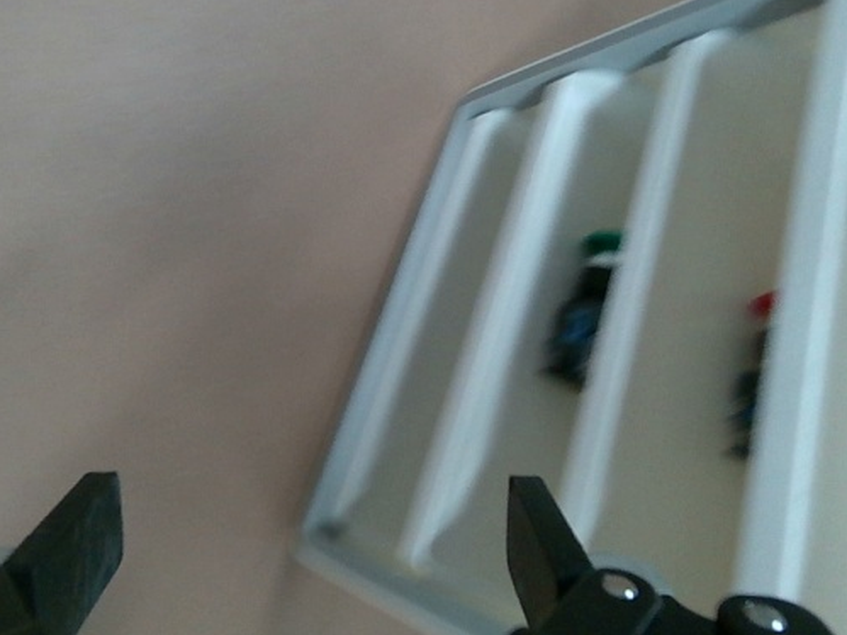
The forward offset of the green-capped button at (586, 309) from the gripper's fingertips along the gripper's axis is 16 cm.
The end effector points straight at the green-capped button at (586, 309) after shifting 12 cm right and 3 cm up.
